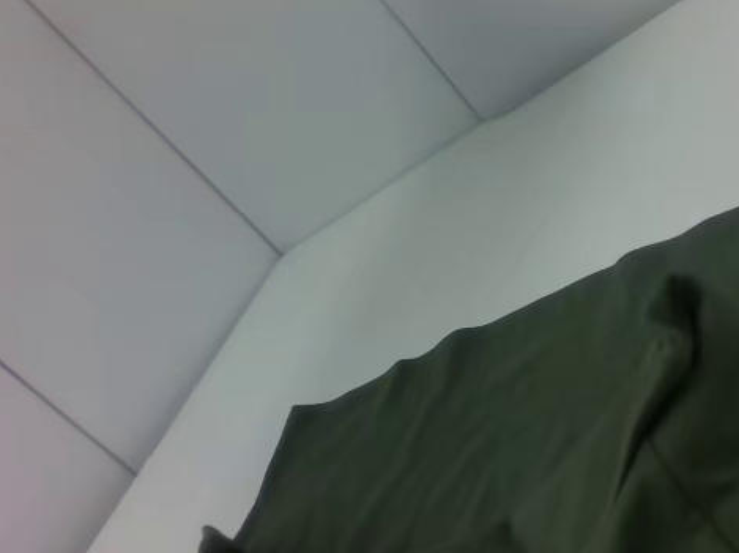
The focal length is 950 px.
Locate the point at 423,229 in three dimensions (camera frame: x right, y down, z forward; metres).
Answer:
(0.057, -0.051, 1.021)

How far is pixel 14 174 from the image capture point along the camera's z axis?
117.6 cm

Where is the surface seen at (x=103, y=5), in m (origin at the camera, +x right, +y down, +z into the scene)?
(-0.333, -0.340, 1.230)

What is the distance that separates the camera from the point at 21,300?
1134 millimetres

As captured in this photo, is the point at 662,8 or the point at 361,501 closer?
the point at 361,501

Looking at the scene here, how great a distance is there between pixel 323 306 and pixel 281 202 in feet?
1.043

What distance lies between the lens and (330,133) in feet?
4.096

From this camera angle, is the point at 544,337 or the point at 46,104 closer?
the point at 544,337

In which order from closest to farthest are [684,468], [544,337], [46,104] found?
[684,468] → [544,337] → [46,104]

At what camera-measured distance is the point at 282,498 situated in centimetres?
75.0

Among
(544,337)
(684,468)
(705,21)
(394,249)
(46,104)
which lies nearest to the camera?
(684,468)

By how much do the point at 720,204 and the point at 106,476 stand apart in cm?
80.0

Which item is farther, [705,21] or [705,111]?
[705,21]

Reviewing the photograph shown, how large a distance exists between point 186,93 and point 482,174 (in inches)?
18.46

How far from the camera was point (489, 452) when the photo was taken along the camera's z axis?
57.4 centimetres

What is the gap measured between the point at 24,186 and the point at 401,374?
63.6 cm

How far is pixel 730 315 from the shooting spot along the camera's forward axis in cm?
39.5

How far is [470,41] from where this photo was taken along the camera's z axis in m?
1.097

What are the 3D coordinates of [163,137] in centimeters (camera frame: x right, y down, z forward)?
(-28.3, -19.1, 133.6)

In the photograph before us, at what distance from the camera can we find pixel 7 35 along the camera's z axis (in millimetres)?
1226

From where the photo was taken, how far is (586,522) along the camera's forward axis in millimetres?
422

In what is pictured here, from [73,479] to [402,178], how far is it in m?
0.543

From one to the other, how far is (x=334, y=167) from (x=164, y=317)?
29.7 centimetres
